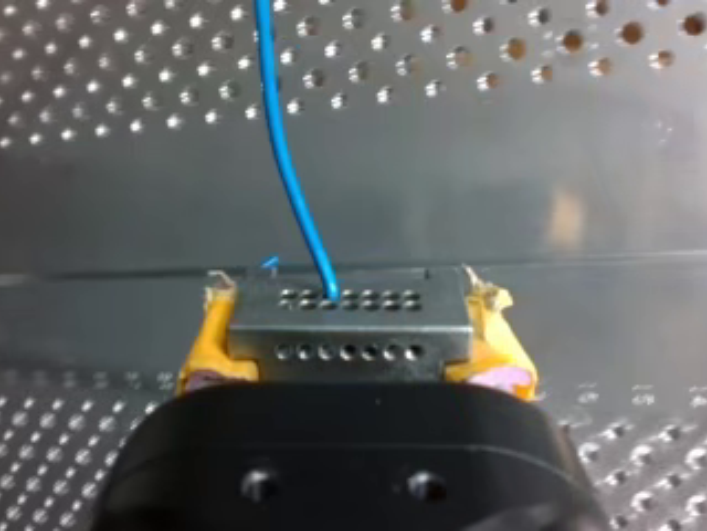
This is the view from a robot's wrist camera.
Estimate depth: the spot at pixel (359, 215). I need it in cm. The spot at pixel (359, 215) sits about 30.9cm away.
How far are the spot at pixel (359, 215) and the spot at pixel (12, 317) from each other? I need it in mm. approx 226mm
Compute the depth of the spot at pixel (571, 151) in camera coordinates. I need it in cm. Roughly 27.3cm from the viewpoint.
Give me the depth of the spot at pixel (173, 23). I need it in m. It's about 0.320m away.
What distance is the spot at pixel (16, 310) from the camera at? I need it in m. I'd estimate 0.390m.
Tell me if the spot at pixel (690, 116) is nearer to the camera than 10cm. no
